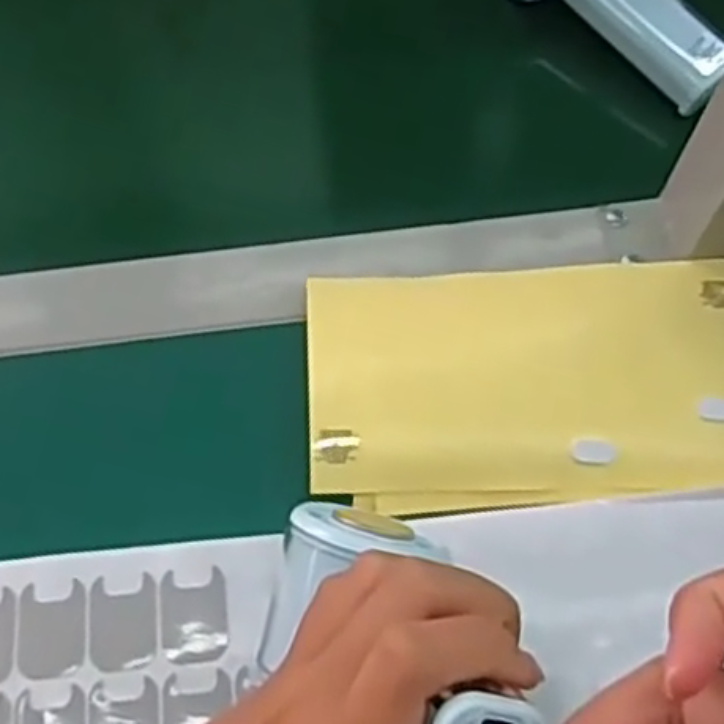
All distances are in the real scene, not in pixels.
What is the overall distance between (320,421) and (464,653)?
7.16 inches

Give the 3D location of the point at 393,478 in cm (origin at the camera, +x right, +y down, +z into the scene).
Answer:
(1.3, 4.7, 42.7)

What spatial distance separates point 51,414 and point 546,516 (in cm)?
26.6

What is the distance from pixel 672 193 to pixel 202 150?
0.925 meters

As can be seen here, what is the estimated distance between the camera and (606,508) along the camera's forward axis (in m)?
0.423

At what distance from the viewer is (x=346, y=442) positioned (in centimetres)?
42.5

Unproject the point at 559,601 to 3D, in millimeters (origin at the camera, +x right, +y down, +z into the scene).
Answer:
(75, 90, 403)

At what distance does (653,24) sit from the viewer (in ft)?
1.608

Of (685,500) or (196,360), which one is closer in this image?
(685,500)

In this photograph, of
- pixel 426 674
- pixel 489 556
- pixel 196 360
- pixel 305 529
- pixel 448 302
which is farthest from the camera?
pixel 196 360

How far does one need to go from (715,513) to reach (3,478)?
1.136ft

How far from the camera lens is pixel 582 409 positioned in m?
0.438

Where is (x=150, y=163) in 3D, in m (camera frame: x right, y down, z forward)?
(-0.277, -0.261, 1.286)

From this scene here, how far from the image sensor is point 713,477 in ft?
1.405

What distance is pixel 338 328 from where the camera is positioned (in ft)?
1.457

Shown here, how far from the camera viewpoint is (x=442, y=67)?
3.277 feet

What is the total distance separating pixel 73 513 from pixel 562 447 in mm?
269

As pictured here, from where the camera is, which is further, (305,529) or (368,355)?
(368,355)

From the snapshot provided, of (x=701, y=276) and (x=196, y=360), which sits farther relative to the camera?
(x=196, y=360)

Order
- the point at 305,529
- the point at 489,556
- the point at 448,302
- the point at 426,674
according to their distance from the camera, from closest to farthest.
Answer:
1. the point at 426,674
2. the point at 305,529
3. the point at 489,556
4. the point at 448,302

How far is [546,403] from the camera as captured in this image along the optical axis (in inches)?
17.32

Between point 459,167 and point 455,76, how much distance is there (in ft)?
0.304

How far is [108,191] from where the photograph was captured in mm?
1281
